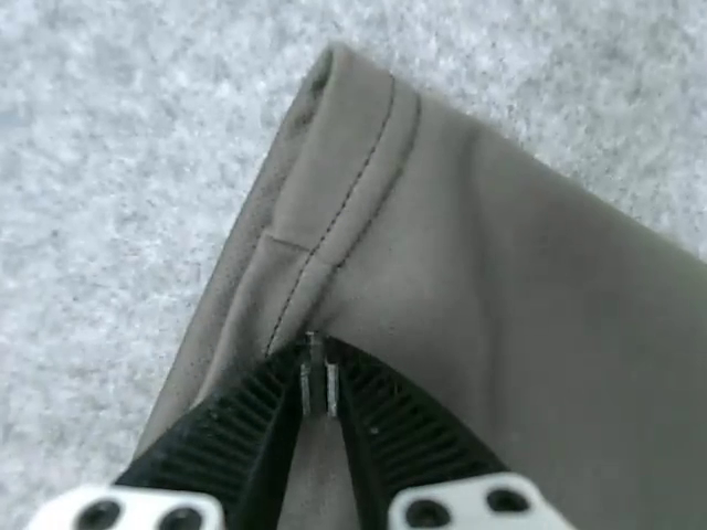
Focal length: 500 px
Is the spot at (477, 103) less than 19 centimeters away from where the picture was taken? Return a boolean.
true
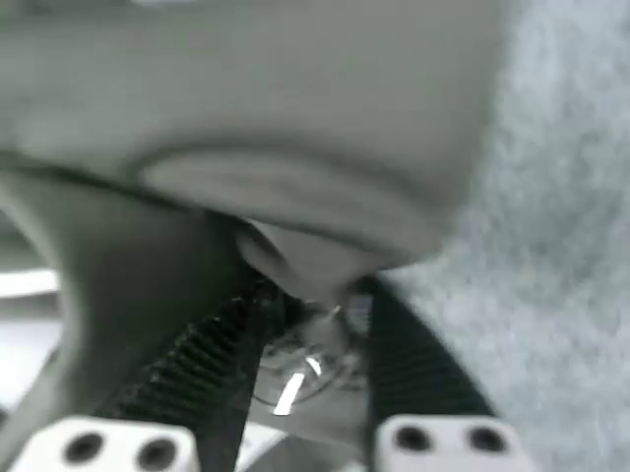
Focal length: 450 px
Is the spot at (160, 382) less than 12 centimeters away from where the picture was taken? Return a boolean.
true
